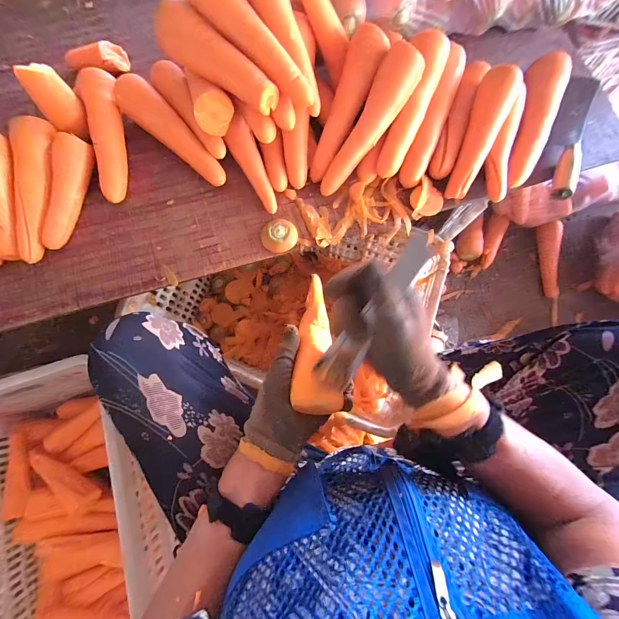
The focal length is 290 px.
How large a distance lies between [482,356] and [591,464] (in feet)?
0.692

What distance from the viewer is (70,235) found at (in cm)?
43.4

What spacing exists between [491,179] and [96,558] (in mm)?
1011

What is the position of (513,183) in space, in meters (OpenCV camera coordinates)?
(0.322, -0.198, 0.464)

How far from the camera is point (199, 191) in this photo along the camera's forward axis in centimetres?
47.0

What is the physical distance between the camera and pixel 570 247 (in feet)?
2.820

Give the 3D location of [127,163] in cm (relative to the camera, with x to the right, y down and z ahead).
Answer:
(-28.7, -22.9, 46.2)

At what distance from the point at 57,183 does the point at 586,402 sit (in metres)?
0.761

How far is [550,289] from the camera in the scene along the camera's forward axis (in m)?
0.788

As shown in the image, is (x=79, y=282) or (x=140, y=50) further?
(x=140, y=50)

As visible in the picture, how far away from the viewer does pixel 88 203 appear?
44.6 centimetres

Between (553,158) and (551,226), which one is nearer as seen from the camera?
(553,158)

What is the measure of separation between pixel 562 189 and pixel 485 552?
51.4 cm

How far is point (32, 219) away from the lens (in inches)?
16.37

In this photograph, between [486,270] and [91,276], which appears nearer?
[91,276]

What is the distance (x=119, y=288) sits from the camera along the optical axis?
429mm

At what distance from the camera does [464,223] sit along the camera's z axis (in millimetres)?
612

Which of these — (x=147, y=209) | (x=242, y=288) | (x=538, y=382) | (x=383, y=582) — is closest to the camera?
(x=383, y=582)

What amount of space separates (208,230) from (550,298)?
0.880m

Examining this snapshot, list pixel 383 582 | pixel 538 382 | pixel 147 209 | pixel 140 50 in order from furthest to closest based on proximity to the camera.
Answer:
pixel 140 50 → pixel 147 209 → pixel 538 382 → pixel 383 582

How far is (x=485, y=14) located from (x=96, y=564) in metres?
1.224

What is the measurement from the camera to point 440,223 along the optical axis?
80.9cm

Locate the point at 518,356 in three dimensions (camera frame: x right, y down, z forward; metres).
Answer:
(0.327, 0.073, 0.460)
